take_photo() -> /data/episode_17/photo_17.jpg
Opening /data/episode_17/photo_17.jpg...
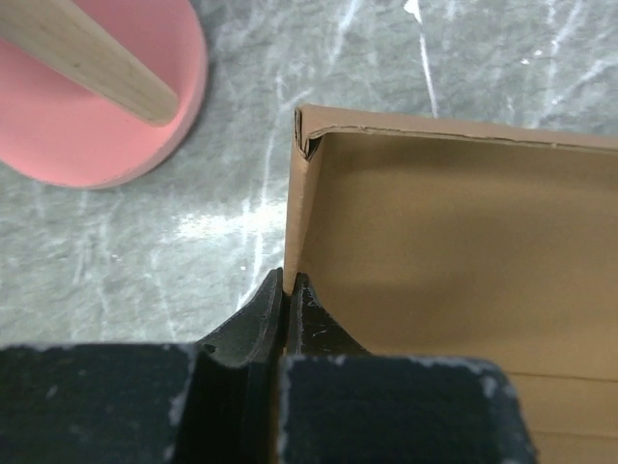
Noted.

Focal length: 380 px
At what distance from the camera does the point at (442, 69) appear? around 10.7 inches
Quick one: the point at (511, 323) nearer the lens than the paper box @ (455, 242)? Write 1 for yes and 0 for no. 0
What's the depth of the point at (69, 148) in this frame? around 10.3 inches
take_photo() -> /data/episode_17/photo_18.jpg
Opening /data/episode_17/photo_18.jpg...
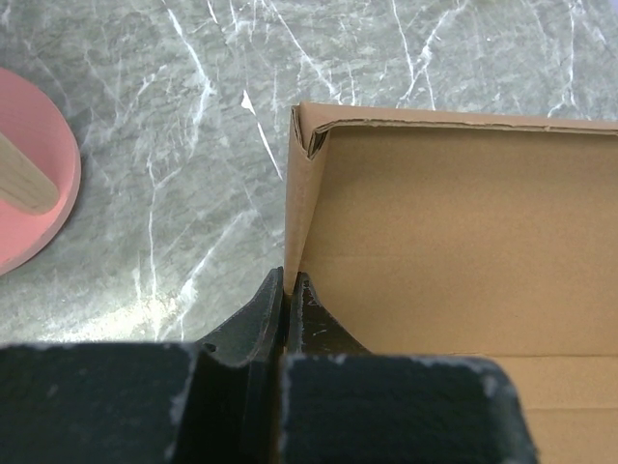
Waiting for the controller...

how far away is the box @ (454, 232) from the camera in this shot around 7.0 inches
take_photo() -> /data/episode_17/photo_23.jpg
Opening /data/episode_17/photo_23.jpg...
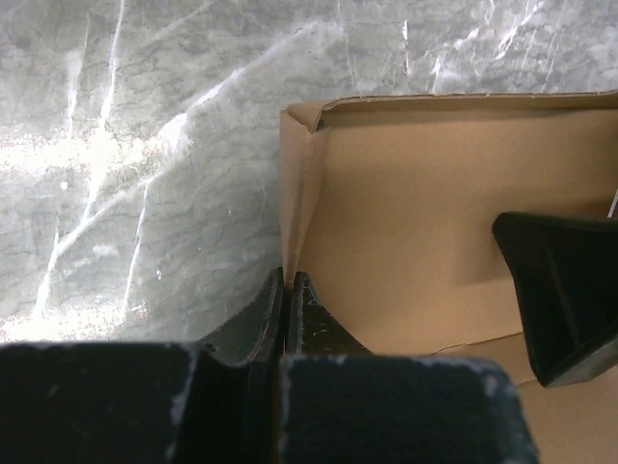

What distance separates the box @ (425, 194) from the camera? around 6.6 inches
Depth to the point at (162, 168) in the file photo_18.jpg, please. around 13.2 inches
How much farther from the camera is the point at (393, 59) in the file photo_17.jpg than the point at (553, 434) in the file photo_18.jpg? 3.4 inches
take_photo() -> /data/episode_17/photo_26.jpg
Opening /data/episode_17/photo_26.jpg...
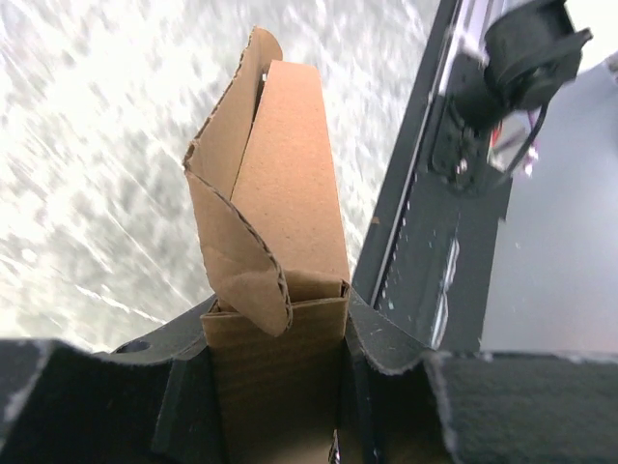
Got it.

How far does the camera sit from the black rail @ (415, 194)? around 16.4 inches
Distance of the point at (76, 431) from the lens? around 1.6 inches
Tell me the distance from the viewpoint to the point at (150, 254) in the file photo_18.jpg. around 12.4 inches
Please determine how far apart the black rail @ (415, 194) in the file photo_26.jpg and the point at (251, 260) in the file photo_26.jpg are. around 14.7 inches
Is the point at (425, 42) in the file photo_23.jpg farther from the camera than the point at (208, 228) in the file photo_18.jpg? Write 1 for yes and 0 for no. 0
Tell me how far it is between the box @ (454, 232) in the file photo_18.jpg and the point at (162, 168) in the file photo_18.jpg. around 10.2 inches
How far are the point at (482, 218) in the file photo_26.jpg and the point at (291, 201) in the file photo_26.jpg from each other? around 15.4 inches
